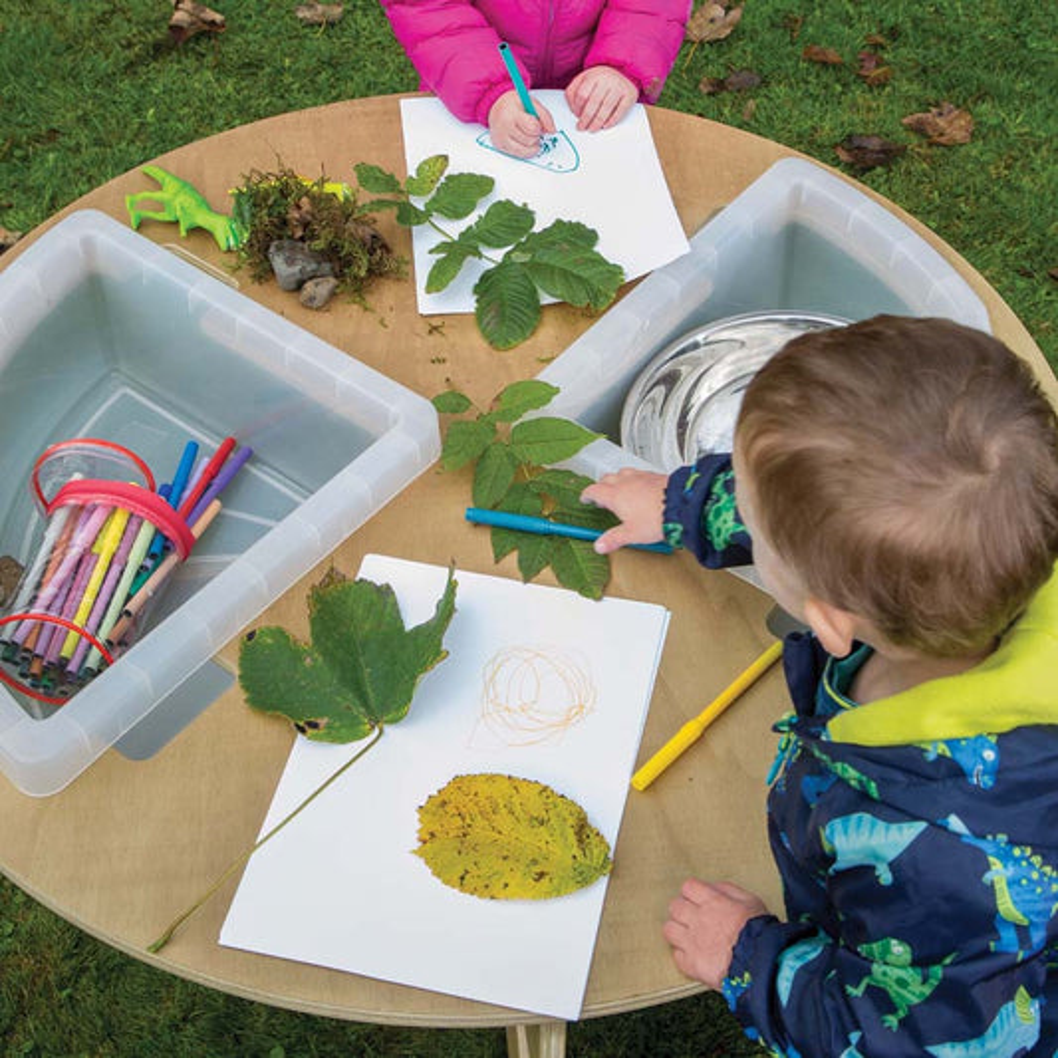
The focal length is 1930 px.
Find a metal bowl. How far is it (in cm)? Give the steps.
Position in the image: (705, 384)
Edge pixels: (630, 449), (816, 312)
Size in the image = sqrt((816 - 630)^2 + (449 - 312)^2) = 231 px
Physical size: about 17.4 cm
Distance from the camera = focal length * physical size / size in the image = 1930 * 17.4 / 231 = 145.4 cm
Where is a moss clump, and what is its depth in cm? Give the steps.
Position in the image: (312, 227)
Edge pixels: (233, 193), (405, 266)
Size in the image = sqrt((405 - 233)^2 + (266 - 193)^2) = 187 px
Physical size: about 14.2 cm
Distance from the camera = focal length * physical size / size in the image = 1930 * 14.2 / 187 = 146.6 cm
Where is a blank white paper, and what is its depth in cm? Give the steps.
Position in the image: (443, 739)
Edge pixels: (340, 969), (661, 560)
Size in the image = sqrt((661 - 340)^2 + (969 - 560)^2) = 520 px
Physical size: about 32.3 cm
Distance from the camera = focal length * physical size / size in the image = 1930 * 32.3 / 520 = 119.9 cm
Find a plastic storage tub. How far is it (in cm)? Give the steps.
Position in the image: (759, 274)
Edge pixels: (540, 378), (906, 227)
Size in the image = sqrt((906 - 540)^2 + (378 - 227)^2) = 396 px
Physical size: about 30.4 cm
Distance from the camera = focal length * physical size / size in the image = 1930 * 30.4 / 396 = 148.2 cm
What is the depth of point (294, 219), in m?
1.456
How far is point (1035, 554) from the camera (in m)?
1.068
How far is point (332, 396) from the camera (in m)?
1.395
